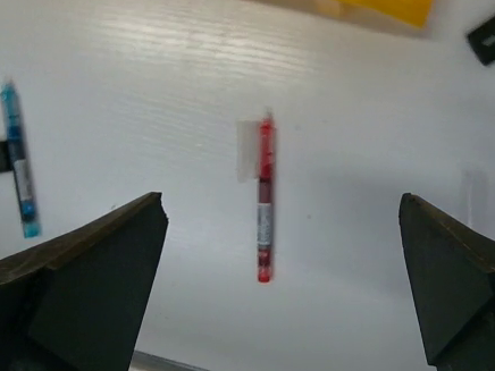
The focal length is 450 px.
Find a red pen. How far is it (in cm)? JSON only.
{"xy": [267, 131], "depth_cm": 30.6}
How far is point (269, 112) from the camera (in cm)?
30.5
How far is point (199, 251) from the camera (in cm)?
32.4
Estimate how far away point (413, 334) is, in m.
0.311
